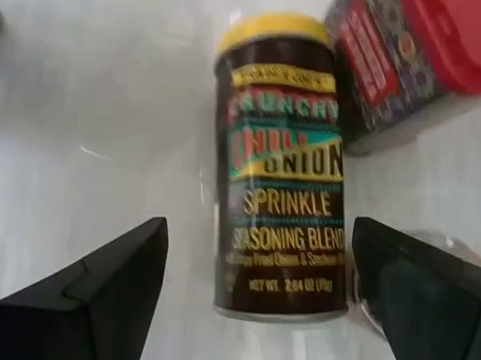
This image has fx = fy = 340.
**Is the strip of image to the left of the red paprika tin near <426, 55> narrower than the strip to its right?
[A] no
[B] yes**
A

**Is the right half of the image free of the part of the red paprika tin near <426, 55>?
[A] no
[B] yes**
A

